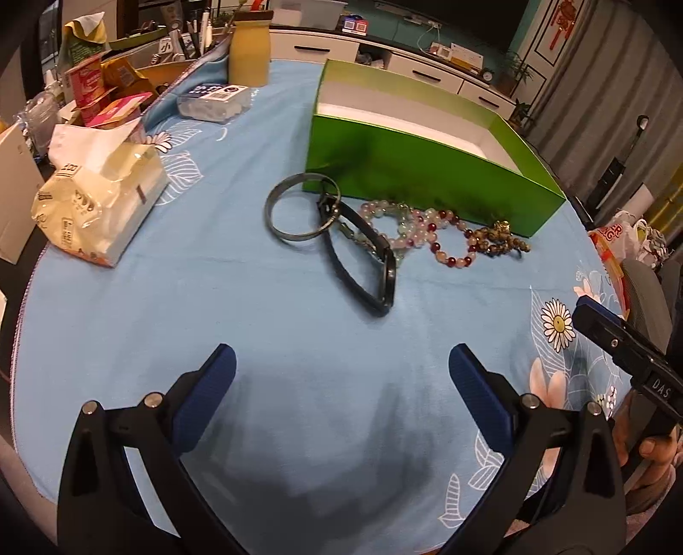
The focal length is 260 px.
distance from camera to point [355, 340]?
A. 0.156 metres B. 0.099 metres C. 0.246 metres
A
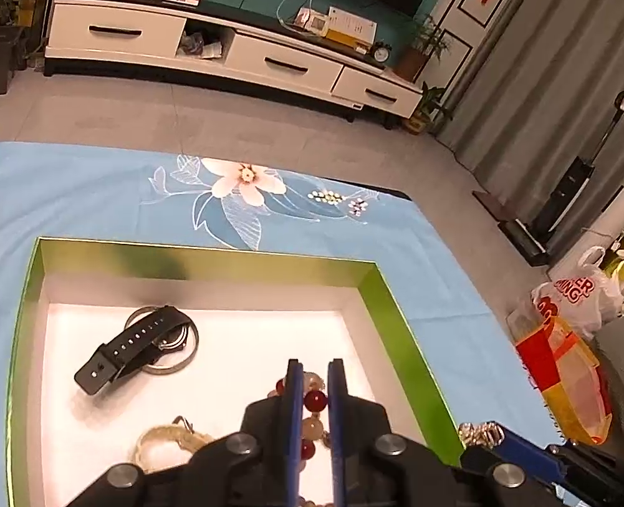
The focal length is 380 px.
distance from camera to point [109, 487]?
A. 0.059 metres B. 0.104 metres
A
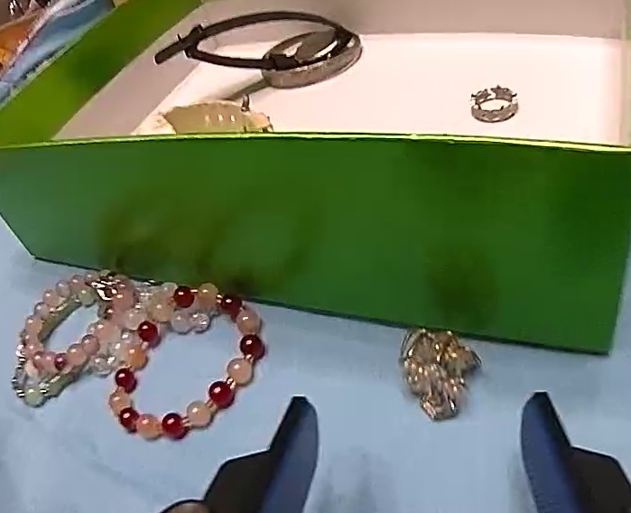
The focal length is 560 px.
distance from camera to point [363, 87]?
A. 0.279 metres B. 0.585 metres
A
